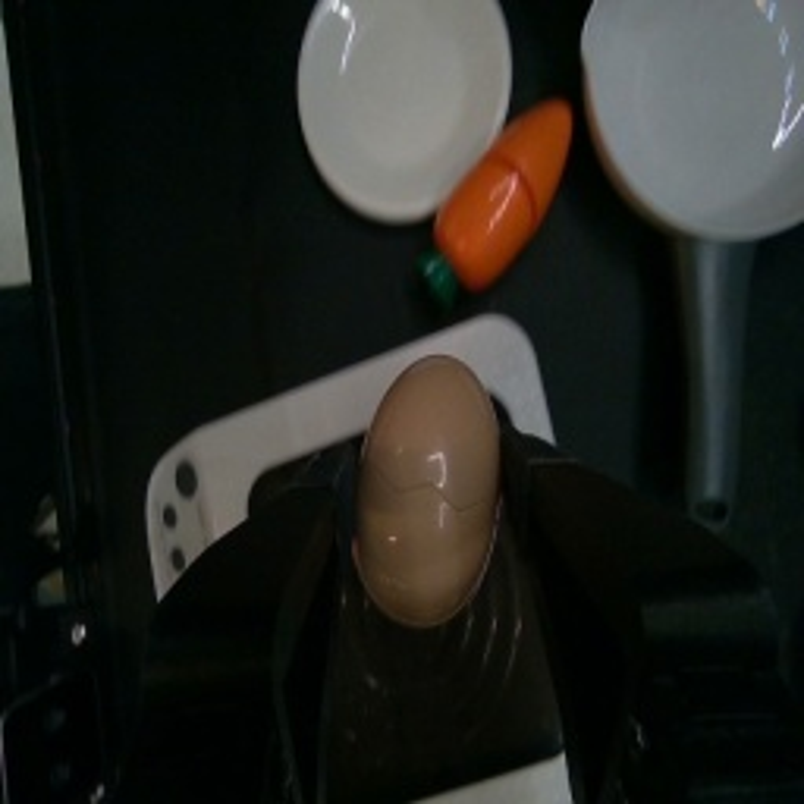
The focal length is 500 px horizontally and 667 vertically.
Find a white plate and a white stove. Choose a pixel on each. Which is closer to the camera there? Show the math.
White plate: pixel (403, 92), depth ≈ 24.5 cm
White stove: pixel (299, 438), depth ≈ 21.6 cm
Compare the depths: 21.6 < 24.5
Answer: white stove
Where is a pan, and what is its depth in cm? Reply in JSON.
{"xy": [708, 111], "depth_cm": 23.2}
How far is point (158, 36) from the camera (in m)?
0.267
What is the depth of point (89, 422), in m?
0.257
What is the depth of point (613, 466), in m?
0.228
